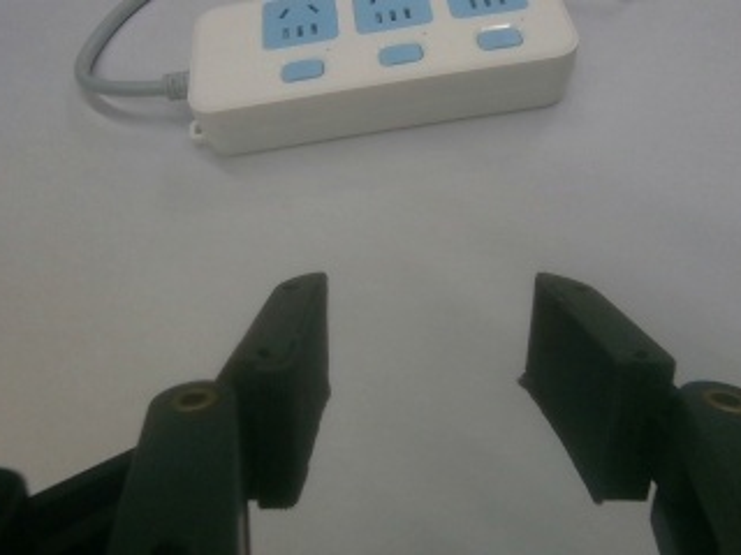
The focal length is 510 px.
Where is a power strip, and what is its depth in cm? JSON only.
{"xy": [316, 70], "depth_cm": 21.4}
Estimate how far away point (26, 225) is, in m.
0.228
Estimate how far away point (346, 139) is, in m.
0.234
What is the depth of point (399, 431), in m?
0.173
